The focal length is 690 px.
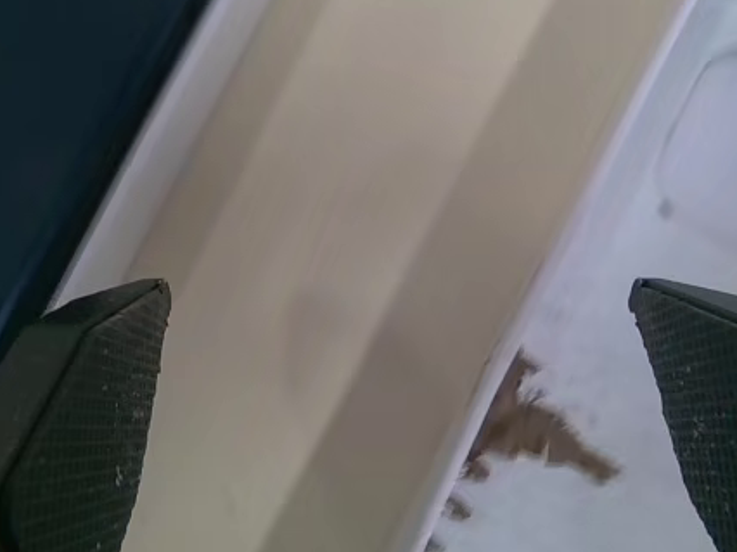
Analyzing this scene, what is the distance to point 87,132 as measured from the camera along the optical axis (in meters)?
0.131

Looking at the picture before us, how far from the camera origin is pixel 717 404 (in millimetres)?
84

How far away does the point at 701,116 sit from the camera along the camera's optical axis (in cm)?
16.8

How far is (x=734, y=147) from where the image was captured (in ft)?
0.547

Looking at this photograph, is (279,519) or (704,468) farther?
(279,519)

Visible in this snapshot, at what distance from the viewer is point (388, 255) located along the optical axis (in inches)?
6.52

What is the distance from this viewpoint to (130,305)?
0.284 ft

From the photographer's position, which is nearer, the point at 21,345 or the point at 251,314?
the point at 21,345

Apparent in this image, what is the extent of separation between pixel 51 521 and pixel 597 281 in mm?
131

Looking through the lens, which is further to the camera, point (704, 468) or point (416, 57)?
point (416, 57)

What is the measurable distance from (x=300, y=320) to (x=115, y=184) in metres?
0.054

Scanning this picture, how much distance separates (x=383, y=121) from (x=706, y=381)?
4.20 inches

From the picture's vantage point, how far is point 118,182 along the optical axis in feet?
0.437

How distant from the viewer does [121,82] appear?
13.3 cm

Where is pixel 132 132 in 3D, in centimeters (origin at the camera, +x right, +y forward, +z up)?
(-4.7, 13.3, 2.8)

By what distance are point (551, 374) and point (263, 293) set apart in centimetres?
6.9

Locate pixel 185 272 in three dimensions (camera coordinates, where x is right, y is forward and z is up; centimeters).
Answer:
(-4.4, 16.2, 0.1)

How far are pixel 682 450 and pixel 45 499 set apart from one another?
0.255ft

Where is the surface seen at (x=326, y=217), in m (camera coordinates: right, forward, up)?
(-0.010, 0.166, 0.014)

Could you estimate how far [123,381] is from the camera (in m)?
0.083
